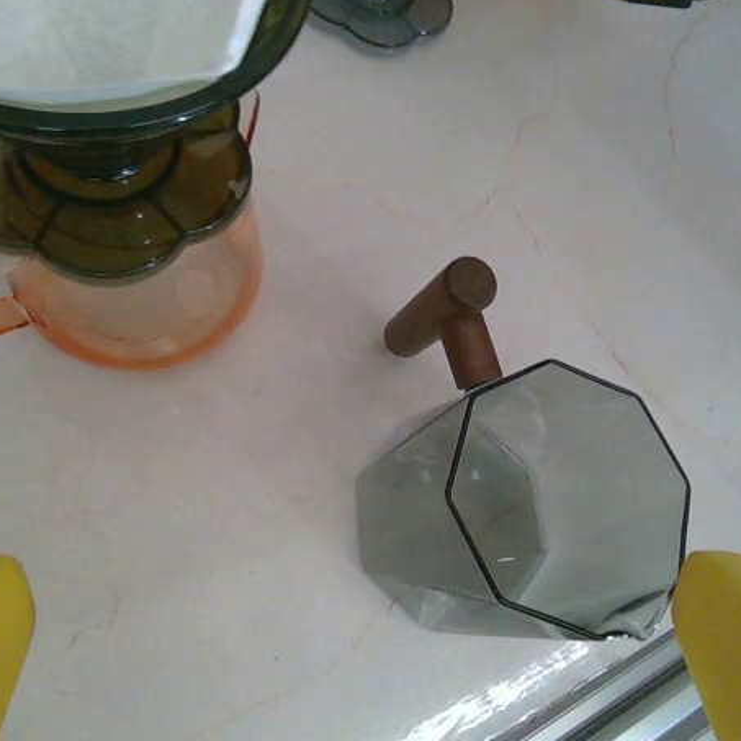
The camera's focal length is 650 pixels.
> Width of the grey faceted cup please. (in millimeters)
About 81 mm.
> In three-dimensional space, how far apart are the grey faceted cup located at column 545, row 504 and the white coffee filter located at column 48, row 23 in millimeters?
About 262 mm.
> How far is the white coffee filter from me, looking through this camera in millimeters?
About 170 mm.
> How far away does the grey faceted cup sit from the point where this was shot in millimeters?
About 291 mm.
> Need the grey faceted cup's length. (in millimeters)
About 126 mm.
